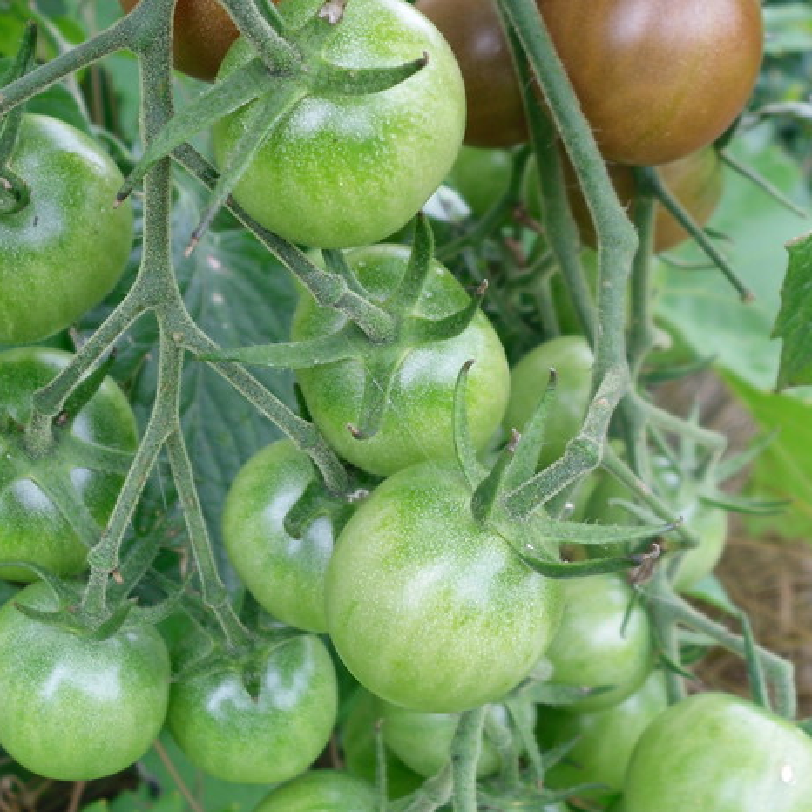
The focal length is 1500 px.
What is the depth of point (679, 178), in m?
0.297
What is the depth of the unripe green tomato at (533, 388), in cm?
30.9
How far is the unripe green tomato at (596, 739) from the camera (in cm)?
35.0
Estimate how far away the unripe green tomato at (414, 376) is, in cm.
24.7
